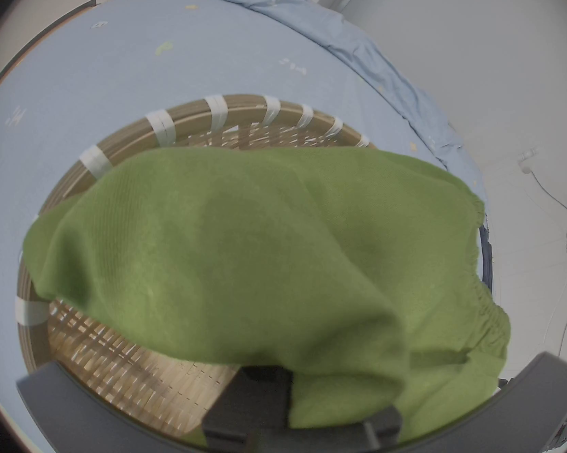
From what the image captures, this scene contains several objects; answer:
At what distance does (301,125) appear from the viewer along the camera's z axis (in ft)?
0.34

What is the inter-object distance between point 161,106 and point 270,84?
0.467 ft

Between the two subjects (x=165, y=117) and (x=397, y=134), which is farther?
(x=397, y=134)

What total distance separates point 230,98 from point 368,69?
0.50m

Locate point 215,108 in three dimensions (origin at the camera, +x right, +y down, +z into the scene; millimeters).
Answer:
(-35, -58, 75)

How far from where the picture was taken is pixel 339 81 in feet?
0.92

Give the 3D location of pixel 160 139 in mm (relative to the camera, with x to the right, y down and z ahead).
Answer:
(-57, -39, 67)

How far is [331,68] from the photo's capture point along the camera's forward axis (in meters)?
0.29

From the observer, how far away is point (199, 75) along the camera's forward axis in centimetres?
16.0

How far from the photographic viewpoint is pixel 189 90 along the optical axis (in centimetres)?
15.1

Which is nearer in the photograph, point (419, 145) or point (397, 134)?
point (397, 134)

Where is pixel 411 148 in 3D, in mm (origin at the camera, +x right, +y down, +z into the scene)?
(302, -185, 335)

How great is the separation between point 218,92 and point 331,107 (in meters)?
0.17

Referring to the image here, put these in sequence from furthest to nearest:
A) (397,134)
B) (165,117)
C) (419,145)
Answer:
(419,145) → (397,134) → (165,117)

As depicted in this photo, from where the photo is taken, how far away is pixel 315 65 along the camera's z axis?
26.4cm

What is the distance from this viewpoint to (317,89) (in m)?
0.24

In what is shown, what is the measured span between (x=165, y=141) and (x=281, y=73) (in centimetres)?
24.7

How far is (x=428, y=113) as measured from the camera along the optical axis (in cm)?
38.2

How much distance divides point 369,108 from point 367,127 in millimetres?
79

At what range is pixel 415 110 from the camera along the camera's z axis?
1.225 ft

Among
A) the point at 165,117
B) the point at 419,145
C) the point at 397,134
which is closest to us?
the point at 165,117

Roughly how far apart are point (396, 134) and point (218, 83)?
1.185ft
